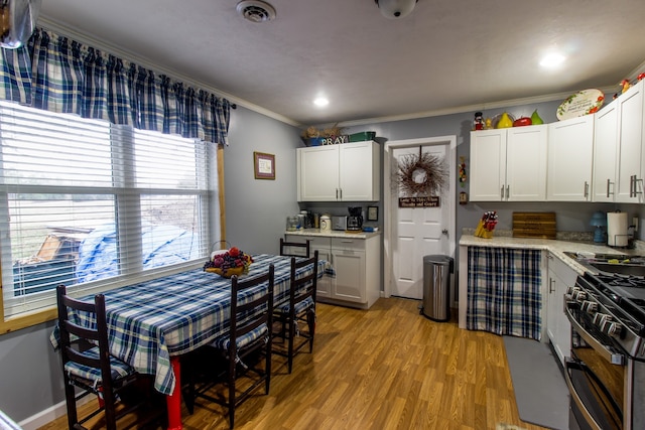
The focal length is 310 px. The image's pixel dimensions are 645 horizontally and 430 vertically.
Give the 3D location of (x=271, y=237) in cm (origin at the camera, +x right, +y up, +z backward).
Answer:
(-64, -28, -390)

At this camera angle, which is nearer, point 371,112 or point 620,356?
point 620,356

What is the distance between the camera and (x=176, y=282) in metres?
2.29

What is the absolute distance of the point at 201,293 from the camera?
202 centimetres

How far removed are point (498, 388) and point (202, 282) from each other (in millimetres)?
2301

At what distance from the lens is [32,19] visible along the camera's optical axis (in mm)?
1050

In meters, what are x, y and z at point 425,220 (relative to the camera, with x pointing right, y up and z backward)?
(1.35, -0.07, -4.04)

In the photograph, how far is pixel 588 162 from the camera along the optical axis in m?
2.88

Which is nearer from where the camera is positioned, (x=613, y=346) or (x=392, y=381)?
(x=613, y=346)

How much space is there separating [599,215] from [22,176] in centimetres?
472

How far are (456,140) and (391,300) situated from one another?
86.9 inches

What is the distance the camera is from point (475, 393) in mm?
2195

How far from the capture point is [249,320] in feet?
6.83

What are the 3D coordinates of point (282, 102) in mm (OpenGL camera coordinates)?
(-446, 1265, -3457)

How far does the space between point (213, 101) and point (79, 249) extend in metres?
1.68

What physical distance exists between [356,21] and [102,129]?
1901 millimetres

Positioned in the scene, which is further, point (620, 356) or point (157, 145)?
point (157, 145)

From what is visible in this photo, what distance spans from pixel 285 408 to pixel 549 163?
3.31 meters

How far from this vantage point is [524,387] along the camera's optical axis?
2252 mm

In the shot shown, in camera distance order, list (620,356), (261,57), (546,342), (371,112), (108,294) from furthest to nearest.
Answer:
1. (371,112)
2. (546,342)
3. (261,57)
4. (108,294)
5. (620,356)

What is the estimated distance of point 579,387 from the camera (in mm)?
1604

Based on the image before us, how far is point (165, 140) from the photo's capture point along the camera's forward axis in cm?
266

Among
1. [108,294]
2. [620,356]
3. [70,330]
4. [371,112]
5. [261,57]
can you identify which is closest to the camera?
[620,356]
